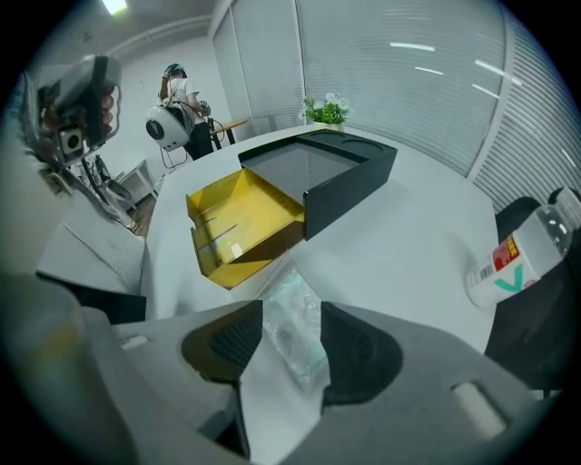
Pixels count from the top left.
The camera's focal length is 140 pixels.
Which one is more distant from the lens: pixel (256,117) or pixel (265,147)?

pixel (256,117)

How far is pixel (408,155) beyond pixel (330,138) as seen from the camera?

12.8 cm

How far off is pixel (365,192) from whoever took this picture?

22.1 cm

